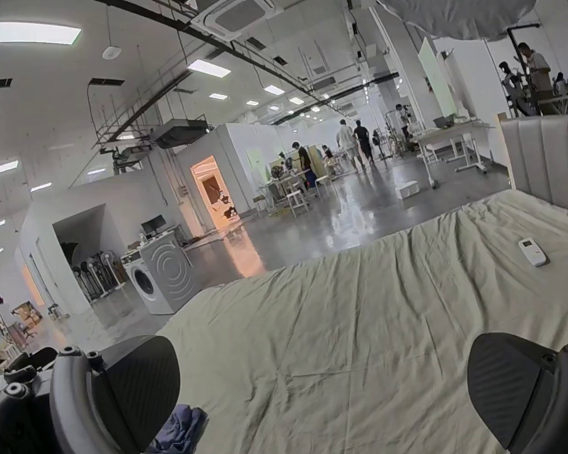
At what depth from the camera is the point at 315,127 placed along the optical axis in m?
7.48

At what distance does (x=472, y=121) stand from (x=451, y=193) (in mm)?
1136

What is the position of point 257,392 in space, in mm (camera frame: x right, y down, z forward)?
(-83, 436, 598)

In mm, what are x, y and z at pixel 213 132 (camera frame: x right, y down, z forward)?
(-2261, -2876, 7482)

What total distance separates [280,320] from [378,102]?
7642 mm

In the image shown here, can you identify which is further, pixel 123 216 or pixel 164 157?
pixel 164 157

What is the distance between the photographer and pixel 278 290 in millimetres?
1160

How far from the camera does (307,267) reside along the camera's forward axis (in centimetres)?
125.5

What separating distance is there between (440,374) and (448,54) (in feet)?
13.98

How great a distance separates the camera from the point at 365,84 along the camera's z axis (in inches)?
263.17

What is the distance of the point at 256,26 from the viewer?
19.183ft

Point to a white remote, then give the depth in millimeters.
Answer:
[534, 253], 495 millimeters

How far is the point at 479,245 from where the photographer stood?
0.71 meters

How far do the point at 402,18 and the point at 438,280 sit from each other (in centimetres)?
124.7

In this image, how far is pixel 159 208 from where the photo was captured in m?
8.23

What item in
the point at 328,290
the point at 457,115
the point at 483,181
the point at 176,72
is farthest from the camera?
the point at 176,72

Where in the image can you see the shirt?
[180, 432]

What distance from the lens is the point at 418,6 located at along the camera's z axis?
31.30 inches

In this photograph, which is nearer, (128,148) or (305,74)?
(128,148)
